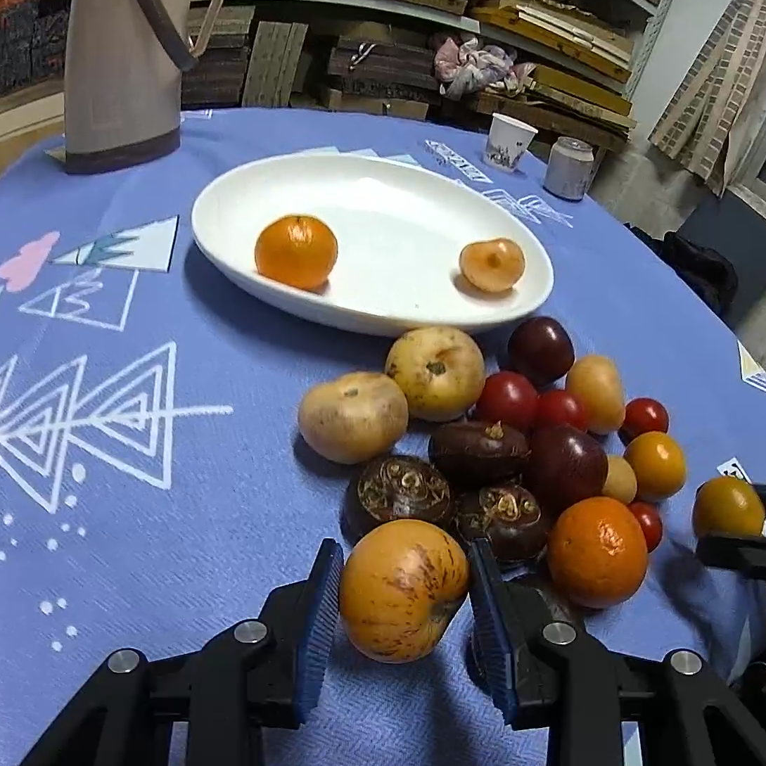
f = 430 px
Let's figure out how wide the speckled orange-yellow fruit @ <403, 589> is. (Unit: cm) around 3.2 cm
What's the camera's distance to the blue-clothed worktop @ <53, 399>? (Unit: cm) around 16.2 cm
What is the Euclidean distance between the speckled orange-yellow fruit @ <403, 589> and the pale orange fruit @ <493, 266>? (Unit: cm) around 22.3 cm
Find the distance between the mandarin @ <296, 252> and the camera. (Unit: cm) around 21.0 cm
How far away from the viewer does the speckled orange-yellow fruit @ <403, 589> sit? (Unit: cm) around 10.1 cm
